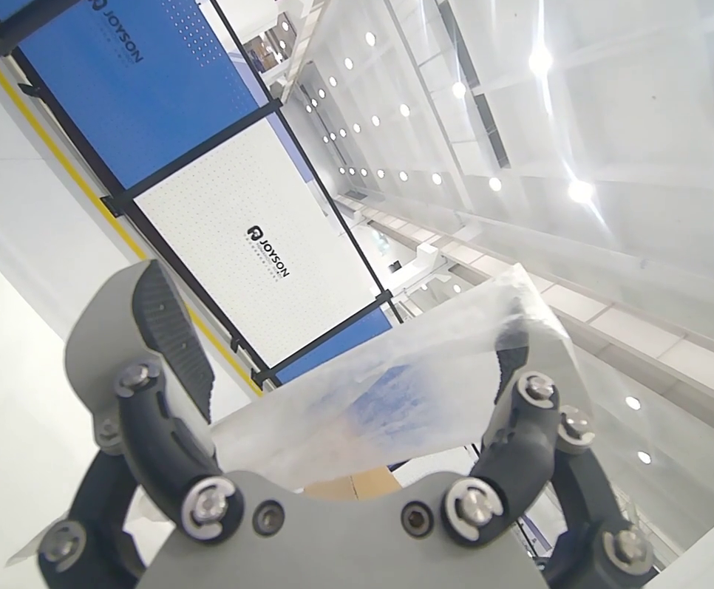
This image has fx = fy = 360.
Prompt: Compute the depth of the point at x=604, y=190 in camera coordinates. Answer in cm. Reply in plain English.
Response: Looking through the camera, the point at x=604, y=190 is about 761.2 cm away.

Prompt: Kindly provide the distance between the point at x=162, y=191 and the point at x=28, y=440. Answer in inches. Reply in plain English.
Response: The point at x=162, y=191 and the point at x=28, y=440 are 81.0 in apart.

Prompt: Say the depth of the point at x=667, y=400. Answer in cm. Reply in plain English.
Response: From the lens, the point at x=667, y=400 is about 767.1 cm away.

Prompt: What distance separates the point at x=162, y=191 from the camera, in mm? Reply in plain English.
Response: The point at x=162, y=191 appears at a camera distance of 2012 mm.

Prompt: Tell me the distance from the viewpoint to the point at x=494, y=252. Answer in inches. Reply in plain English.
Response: Along the camera's viewing axis, the point at x=494, y=252 is 452.4 in out.

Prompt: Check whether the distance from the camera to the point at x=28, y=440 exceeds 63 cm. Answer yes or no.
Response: No

